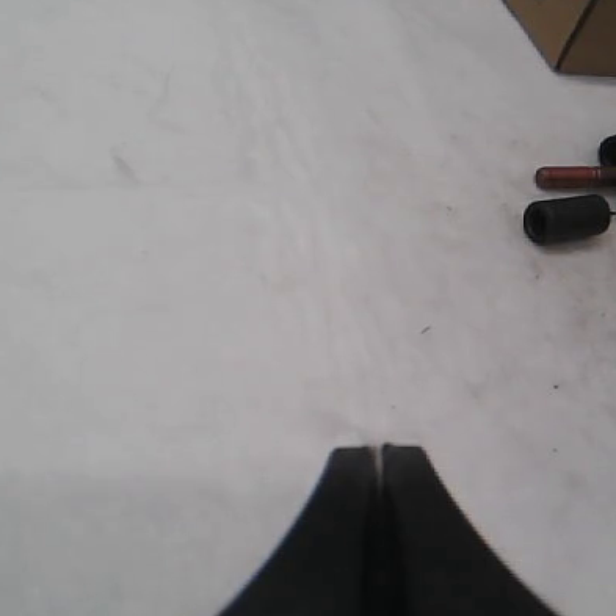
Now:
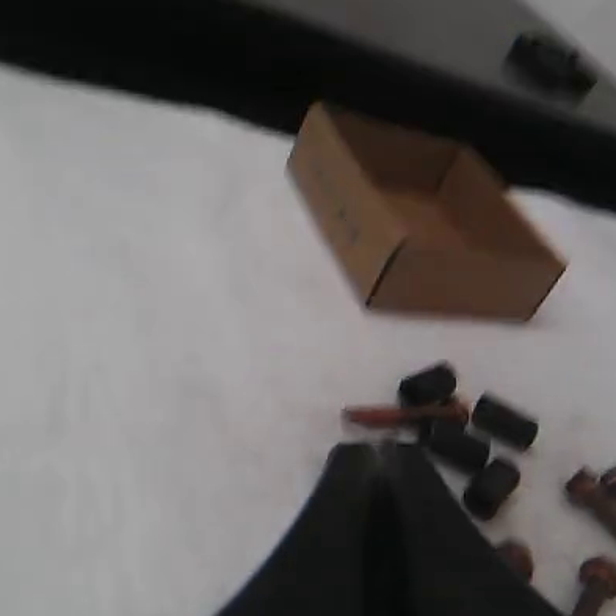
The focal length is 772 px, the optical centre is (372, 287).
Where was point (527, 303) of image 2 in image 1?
out of view
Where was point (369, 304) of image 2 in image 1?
[558, 69]
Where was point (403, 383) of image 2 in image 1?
[605, 143]
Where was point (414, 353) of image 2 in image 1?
[615, 117]
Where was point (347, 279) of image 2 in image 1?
[532, 44]
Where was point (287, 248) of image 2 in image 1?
[467, 11]
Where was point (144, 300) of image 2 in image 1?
[323, 62]
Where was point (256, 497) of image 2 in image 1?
[453, 250]
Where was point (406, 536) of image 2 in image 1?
on the gripper
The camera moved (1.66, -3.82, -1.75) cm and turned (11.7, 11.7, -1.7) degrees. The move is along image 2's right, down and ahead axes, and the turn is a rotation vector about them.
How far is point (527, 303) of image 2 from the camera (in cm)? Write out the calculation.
Match in image 1: out of view, so can't triangulate
Depth: about 52.2 cm
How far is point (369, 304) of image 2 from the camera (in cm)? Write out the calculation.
Match in image 1: (558, 69)
Lens distortion: small
With the camera's turn undone = (558, 69) rotated by (-11.7, -11.7, 1.7) degrees = (397, 239)
Parallax in y = 239 - 304 = -65 px
Pixels from centre = 239 - 287 = -48 px
Depth = (focal length * move down - pixels from centre * move ahead) / parallax = (772 * (-3.82) - (-48) * (-1.75)) / (-65) = (-2949.04 - 84) / (-65) = -3033.04 / (-65) = 46.7 cm
